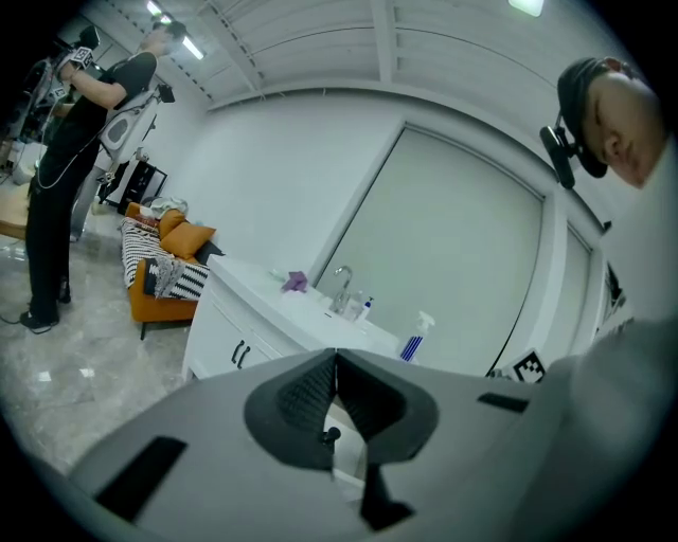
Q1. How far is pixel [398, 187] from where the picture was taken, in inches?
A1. 44.1 inches.

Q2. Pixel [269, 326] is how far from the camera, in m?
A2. 0.516 metres.

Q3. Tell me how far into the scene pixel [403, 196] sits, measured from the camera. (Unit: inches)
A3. 43.5 inches.

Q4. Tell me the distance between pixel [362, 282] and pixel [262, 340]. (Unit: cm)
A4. 76.2 centimetres.

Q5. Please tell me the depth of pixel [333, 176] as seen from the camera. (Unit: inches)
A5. 42.1 inches.

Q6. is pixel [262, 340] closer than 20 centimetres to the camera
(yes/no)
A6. No.

